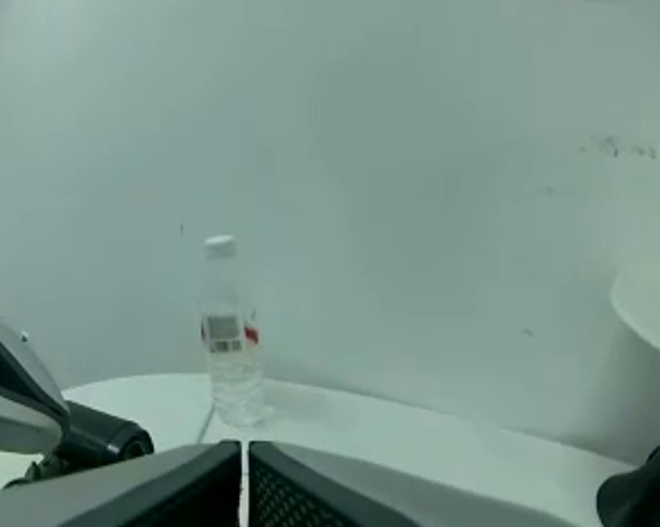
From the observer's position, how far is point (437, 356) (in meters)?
0.404

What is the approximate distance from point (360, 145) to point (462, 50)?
0.146 meters

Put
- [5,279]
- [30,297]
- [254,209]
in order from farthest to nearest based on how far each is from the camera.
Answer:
1. [5,279]
2. [30,297]
3. [254,209]

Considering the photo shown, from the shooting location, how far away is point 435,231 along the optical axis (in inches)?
14.77

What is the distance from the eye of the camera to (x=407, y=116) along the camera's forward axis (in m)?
0.356

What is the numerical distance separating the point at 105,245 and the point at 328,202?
0.551m

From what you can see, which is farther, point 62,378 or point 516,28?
point 62,378

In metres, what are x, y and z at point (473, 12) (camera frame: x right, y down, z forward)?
(0.153, -0.247, 0.300)

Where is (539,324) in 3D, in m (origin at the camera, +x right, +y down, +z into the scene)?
(0.223, 0.062, 0.347)

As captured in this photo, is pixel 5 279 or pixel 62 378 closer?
pixel 62 378

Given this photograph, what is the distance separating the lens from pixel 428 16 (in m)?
0.318

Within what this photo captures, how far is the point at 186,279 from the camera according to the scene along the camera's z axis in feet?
1.826

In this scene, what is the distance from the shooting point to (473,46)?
311 millimetres

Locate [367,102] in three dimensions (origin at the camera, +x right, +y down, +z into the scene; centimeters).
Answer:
(4.6, -17.8, 36.8)

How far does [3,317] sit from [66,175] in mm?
1456

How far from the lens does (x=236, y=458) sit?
0.305 feet

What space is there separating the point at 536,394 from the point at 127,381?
55.5cm

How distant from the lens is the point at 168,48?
45.3cm

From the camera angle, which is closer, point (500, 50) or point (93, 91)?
point (500, 50)

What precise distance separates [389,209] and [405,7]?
21.9 centimetres

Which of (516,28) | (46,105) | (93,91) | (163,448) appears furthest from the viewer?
(46,105)

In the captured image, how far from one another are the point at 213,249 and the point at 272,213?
0.454 ft

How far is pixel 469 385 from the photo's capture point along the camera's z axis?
1.291 ft
